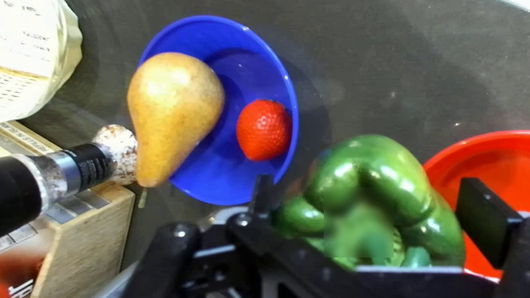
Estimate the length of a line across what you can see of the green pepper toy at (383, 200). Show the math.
True span: about 6.4 cm
Edges: (283, 204), (443, 199)
Apparent span = sqrt((443 - 283)^2 + (204 - 199)^2) = 160 px
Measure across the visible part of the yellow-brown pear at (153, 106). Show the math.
True span: about 6.0 cm
Edges: (129, 85), (196, 144)
Apparent span = sqrt((196 - 129)^2 + (144 - 85)^2) = 89 px
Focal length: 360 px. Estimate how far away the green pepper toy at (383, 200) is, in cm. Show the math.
Distance = focal length * true span / apparent span = 360 * 6.4 / 160 = 14.4 cm
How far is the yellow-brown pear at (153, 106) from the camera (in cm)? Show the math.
Distance = focal length * true span / apparent span = 360 * 6.0 / 89 = 24.3 cm
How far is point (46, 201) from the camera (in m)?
0.264
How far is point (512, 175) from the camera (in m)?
0.239
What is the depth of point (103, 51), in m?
0.335
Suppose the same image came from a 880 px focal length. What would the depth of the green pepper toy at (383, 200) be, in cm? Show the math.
Distance = focal length * true span / apparent span = 880 * 6.4 / 160 = 35.2 cm
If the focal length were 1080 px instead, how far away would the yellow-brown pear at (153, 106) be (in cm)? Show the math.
Distance = focal length * true span / apparent span = 1080 * 6.0 / 89 = 72.8 cm
